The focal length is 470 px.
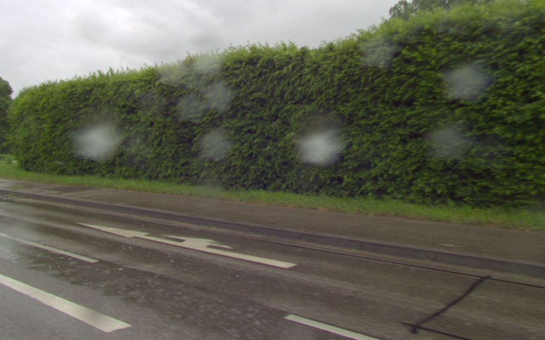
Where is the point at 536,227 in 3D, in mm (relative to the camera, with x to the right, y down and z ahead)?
(4095, 852, 8017)

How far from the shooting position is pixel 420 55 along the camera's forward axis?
989 cm

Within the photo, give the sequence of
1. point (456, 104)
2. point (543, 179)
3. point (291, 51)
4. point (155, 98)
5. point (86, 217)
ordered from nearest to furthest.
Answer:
point (543, 179) < point (456, 104) < point (291, 51) < point (155, 98) < point (86, 217)

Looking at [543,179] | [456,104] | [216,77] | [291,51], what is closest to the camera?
[543,179]

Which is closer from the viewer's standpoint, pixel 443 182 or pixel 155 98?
pixel 443 182

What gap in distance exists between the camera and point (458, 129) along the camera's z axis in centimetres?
971

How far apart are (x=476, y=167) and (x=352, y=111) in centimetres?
270

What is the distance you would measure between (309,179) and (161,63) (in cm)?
720

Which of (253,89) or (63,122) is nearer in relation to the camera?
(253,89)

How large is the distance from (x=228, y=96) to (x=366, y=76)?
155 inches

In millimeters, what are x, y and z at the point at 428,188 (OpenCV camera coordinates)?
(3180, 344, 10190)

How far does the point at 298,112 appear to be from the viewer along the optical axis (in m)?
11.6

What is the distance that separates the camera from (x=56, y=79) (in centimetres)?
1981

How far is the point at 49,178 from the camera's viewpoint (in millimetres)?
17074

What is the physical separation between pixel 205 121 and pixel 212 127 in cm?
35

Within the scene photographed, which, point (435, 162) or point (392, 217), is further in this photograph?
point (435, 162)

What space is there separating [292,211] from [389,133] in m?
2.67

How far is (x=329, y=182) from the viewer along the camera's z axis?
1164 cm

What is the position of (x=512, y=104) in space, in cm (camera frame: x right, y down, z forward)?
(433, -119, 909)

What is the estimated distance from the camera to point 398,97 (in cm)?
1027

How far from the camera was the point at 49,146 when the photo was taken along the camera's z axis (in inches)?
711

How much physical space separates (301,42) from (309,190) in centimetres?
361

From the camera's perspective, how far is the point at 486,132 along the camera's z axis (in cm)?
952
